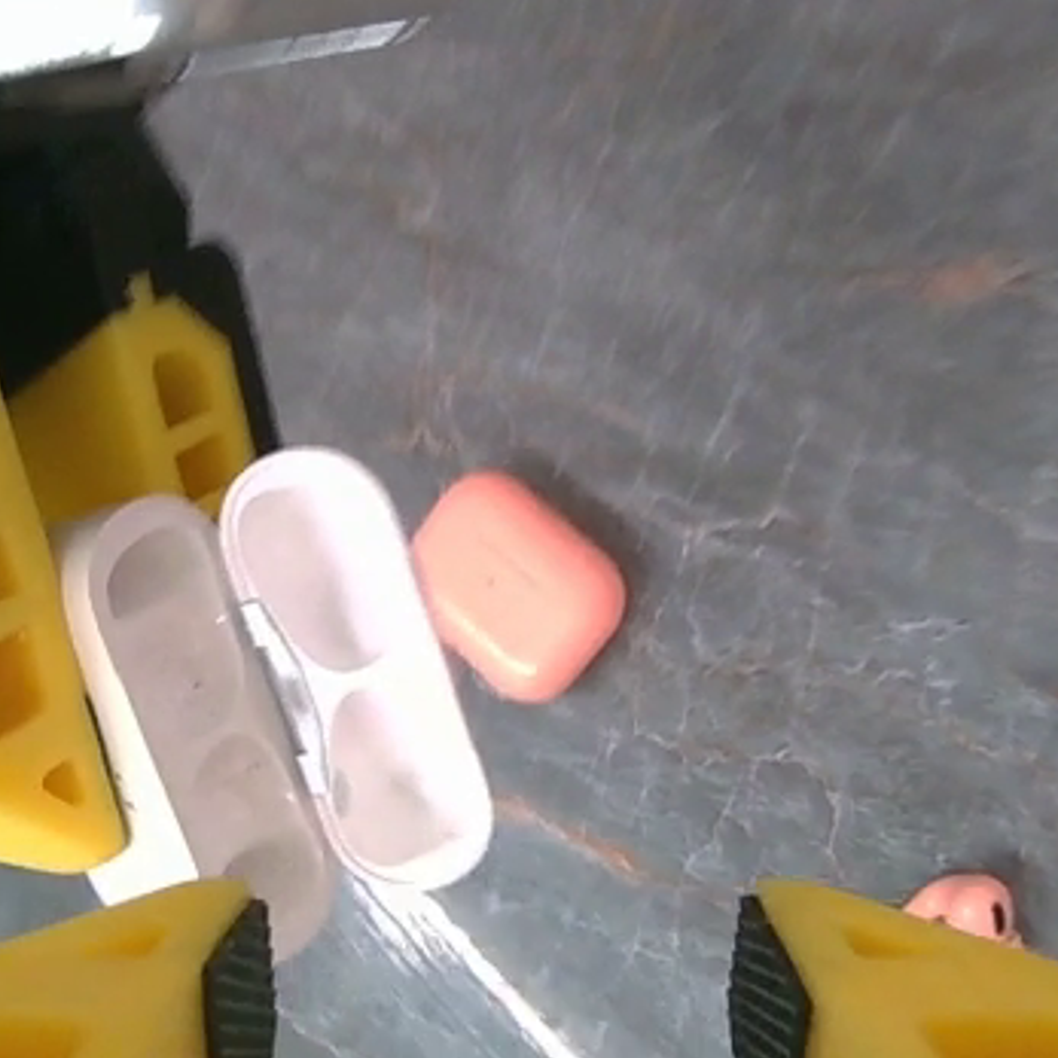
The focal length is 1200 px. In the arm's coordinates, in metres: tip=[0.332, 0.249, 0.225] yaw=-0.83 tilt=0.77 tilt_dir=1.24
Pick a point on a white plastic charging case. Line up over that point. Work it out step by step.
White plastic charging case: pixel (288, 742)
Going straight down, the gripper lands at: (881, 799)
Offset right in the picture ≈ -0.049 m
Offset up in the picture ≈ 0.014 m
Picture right, in the arm's axes = (cos(yaw), sin(yaw)) = (cos(-0.83), sin(-0.83)) = (0.675, -0.738)
Picture up, in the arm's axes = (-sin(yaw), cos(yaw)) = (0.738, 0.675)
Move = offset right · picture right + offset up · picture up = -0.049 · (0.675, -0.738) + 0.014 · (0.738, 0.675) = (-0.023, 0.046) m
Goal = tip + move = (0.332, 0.249) + (-0.023, 0.046) = (0.309, 0.295) m
Distance to move = √((-0.023)² + 0.046²) = 0.051 m
Lined up before moving (within 0.02 m)? 0.051 ≥ 0.02, so no
